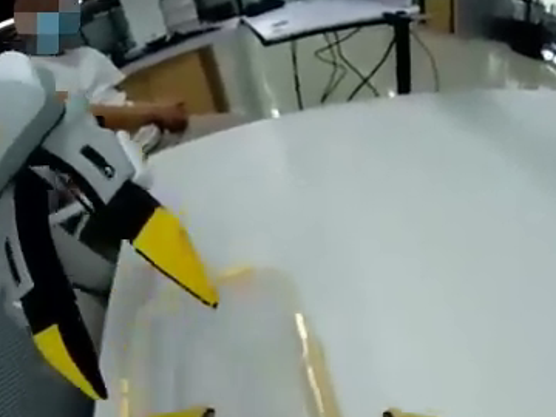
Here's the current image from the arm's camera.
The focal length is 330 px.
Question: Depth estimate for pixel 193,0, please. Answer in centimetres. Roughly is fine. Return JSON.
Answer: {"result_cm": 469}

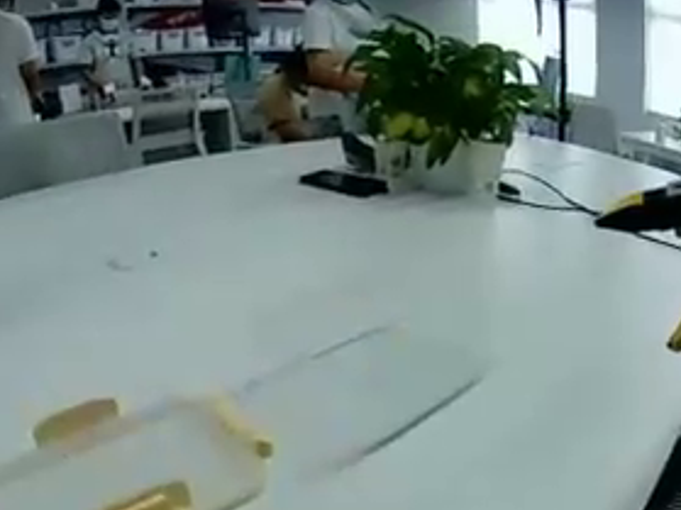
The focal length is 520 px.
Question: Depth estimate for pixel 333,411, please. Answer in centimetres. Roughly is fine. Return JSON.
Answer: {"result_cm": 36}

